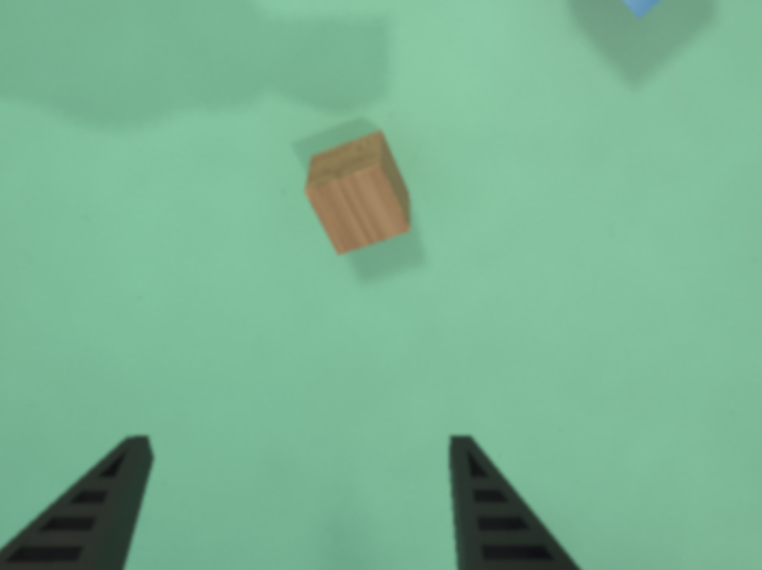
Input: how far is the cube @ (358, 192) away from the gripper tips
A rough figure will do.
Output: about 0.10 m
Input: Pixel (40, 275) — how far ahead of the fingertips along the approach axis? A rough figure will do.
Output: about 0.13 m
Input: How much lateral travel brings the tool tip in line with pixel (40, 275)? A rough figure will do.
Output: left 0.11 m
